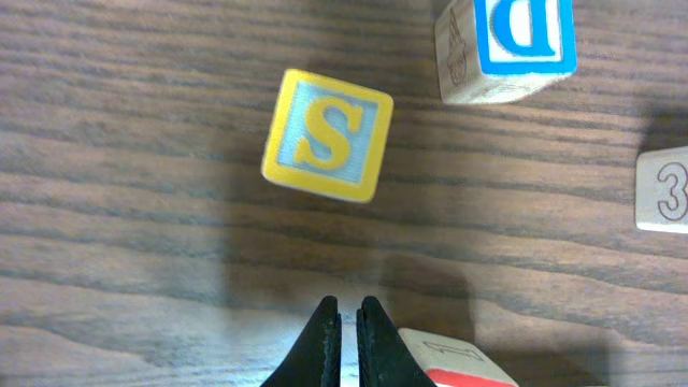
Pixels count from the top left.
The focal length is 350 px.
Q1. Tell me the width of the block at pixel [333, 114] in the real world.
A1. 3.0 cm

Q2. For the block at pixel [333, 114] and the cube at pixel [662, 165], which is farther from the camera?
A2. the cube

